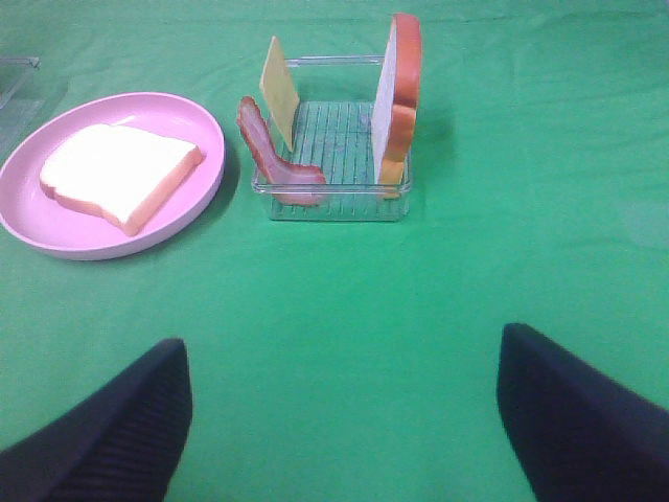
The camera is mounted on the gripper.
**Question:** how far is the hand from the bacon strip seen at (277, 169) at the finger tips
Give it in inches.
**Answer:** 14.3 inches

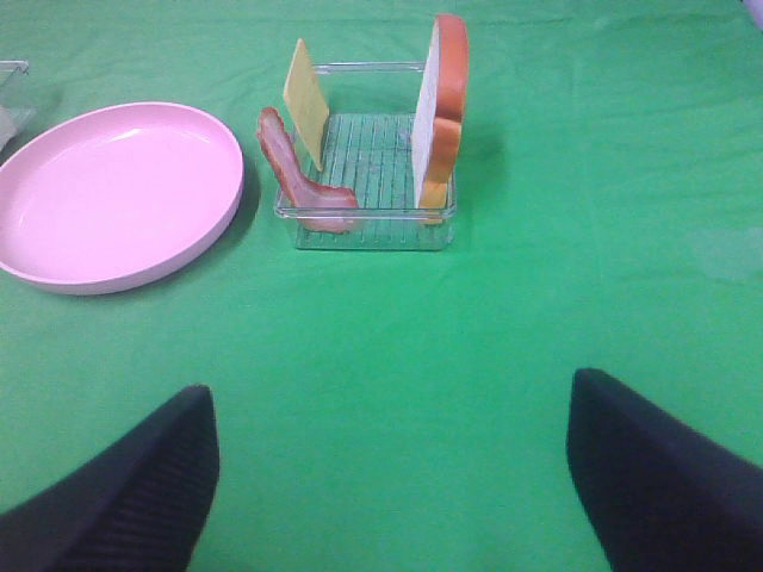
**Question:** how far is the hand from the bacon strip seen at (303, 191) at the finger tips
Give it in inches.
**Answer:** 14.4 inches

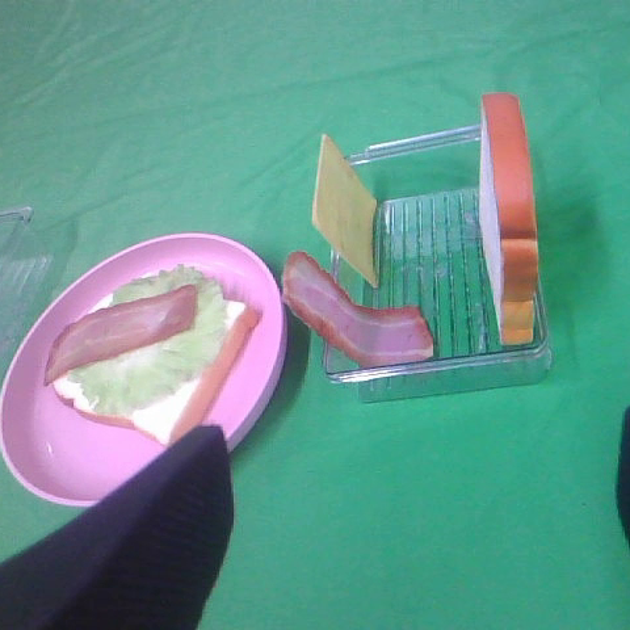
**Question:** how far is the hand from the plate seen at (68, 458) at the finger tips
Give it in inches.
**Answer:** 15.9 inches

